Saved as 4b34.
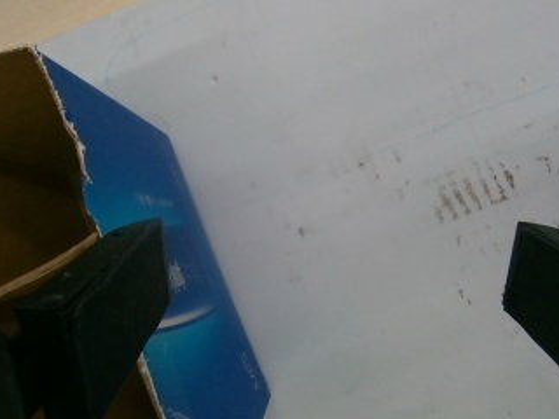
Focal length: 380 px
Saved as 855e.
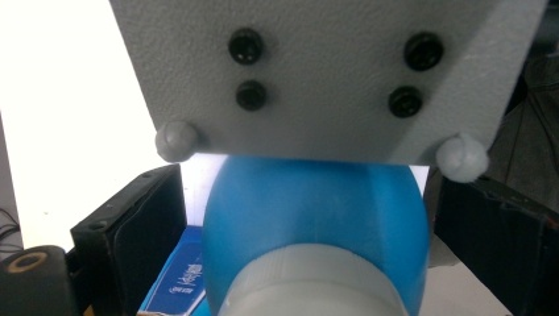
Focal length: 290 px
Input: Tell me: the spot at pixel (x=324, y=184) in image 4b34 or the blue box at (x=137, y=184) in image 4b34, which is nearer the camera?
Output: The blue box at (x=137, y=184) in image 4b34.
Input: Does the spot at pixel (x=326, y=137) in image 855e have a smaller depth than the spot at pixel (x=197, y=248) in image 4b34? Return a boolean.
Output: True
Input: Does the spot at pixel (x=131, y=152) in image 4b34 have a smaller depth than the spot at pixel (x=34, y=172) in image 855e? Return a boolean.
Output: True
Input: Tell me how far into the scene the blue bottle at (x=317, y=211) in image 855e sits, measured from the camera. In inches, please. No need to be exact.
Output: 3 in.
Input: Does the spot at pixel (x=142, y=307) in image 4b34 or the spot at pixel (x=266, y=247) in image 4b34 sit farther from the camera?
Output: The spot at pixel (x=266, y=247) in image 4b34.
